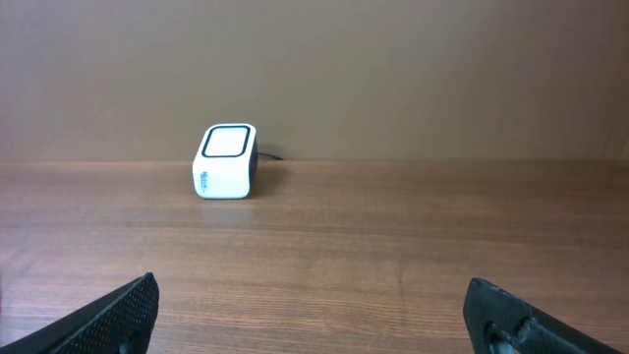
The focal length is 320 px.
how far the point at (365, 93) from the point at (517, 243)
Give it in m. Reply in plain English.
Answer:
approx 0.336 metres
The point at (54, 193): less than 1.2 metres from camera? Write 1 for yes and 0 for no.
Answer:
1
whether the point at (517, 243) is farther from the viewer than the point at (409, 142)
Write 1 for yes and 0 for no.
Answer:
0
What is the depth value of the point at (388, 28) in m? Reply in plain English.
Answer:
It's 0.524 metres away.
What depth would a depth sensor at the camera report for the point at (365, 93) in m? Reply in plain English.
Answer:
It's roughly 0.576 metres from the lens.
